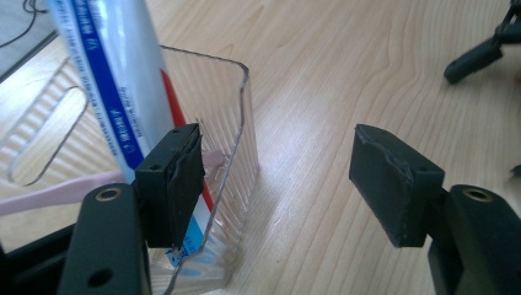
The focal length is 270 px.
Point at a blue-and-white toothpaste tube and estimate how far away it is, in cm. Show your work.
Location: (106, 27)
Endpoints: (88, 91), (161, 59)
Size in pixels = sqrt((161 - 88)**2 + (91 - 59)**2) = 80 px
True size ~ 3.6 cm
Depth = focal length * true size / size in pixels = 270 * 3.6 / 80 = 12.2 cm
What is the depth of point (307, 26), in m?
0.294
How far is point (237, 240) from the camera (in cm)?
19.1
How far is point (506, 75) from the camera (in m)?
0.238
